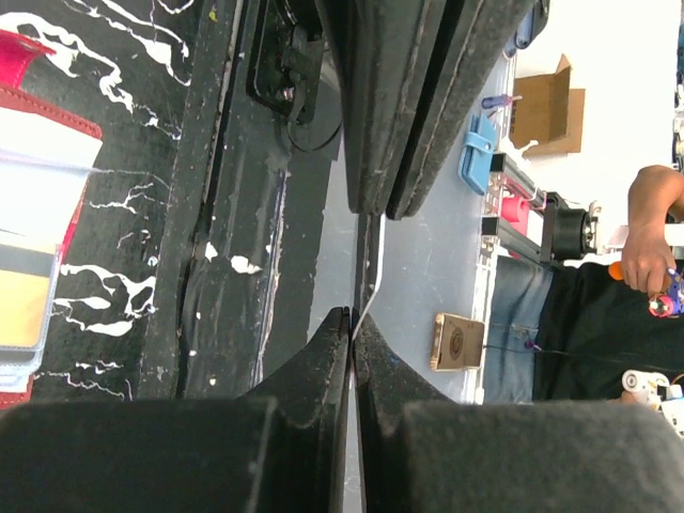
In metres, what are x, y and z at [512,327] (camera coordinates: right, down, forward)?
(0.399, 0.166, 1.063)

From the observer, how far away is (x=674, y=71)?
197.4 cm

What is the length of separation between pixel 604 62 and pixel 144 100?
2406 millimetres

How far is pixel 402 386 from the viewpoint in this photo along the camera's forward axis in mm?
82

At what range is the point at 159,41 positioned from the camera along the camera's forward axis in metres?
0.30

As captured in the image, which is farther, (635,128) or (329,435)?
(635,128)

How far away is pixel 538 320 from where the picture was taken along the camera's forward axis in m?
1.09

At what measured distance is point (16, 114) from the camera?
0.731 feet

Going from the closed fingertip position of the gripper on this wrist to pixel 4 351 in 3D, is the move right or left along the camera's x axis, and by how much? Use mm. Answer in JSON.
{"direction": "left", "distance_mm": 164}

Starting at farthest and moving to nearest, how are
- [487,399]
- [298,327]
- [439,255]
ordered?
1. [487,399]
2. [439,255]
3. [298,327]

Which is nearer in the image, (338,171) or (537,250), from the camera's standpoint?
(338,171)

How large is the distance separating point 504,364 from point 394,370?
1069 mm

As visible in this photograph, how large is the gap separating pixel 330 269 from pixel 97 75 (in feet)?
0.82

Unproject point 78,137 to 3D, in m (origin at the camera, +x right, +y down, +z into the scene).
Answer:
(-0.137, -0.062, 0.244)

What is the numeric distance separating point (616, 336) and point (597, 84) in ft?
5.26

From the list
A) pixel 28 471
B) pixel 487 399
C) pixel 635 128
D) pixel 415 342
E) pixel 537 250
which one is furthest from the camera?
pixel 635 128

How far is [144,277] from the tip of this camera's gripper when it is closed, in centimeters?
19.9

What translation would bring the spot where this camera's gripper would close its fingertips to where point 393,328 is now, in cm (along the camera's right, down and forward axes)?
(5.9, 6.6, 39.5)

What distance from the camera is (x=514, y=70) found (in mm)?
831

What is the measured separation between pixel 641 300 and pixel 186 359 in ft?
3.33

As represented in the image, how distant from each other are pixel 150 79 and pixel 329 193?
188 millimetres

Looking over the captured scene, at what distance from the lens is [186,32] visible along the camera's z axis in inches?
12.46

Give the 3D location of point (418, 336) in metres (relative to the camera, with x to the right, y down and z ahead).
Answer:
(0.099, 0.103, 0.592)

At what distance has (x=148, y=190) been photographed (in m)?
0.30

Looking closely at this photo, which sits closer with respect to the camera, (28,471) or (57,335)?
(28,471)

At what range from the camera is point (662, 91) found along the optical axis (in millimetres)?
1991

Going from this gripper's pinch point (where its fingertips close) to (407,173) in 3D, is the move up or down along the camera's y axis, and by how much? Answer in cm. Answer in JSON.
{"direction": "up", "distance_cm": 3.5}
